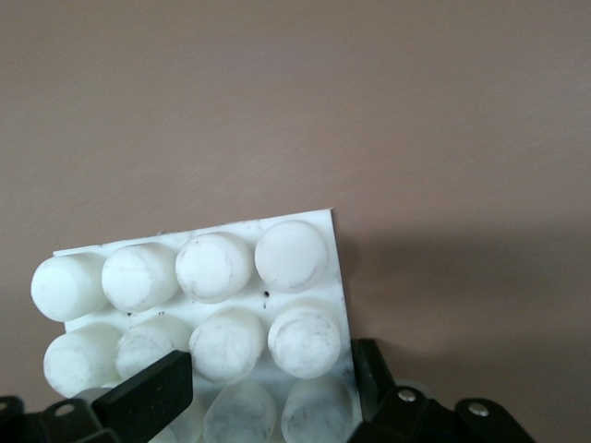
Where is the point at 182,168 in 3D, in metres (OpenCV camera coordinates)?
(-0.052, -0.024, 0.160)

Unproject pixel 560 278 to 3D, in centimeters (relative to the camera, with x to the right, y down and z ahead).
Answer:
(10.3, 2.2, 13.9)

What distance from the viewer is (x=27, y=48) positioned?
0.561 feet

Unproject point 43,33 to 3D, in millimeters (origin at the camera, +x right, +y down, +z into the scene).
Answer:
(-122, -91, 170)

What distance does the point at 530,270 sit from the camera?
140mm

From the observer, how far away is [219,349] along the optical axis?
136 millimetres

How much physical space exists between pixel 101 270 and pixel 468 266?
0.151 metres

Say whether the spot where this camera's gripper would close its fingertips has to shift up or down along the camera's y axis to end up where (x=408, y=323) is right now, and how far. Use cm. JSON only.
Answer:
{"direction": "up", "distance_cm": 1.8}

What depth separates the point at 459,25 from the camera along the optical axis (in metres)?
0.143

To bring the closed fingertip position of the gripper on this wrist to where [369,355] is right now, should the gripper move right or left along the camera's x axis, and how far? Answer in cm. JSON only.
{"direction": "right", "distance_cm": 3.8}

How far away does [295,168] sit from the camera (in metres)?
0.153

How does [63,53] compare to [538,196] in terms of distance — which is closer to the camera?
[538,196]

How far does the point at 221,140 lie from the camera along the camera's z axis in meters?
0.158

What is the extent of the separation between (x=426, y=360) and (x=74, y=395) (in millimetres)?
142

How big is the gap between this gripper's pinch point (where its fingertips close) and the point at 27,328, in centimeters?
12.2

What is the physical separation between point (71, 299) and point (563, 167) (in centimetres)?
19.9

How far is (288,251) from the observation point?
0.132m

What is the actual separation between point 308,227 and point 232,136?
5.7 cm

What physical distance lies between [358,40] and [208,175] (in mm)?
86

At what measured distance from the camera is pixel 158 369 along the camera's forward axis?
12.5 centimetres

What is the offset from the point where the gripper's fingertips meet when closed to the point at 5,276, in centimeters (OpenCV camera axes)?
(-13.3, -3.3, 1.0)

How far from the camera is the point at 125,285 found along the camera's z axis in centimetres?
13.6

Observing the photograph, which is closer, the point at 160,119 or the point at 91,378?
the point at 91,378

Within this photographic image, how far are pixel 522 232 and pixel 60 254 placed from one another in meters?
0.204

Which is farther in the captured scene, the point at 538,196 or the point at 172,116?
the point at 172,116
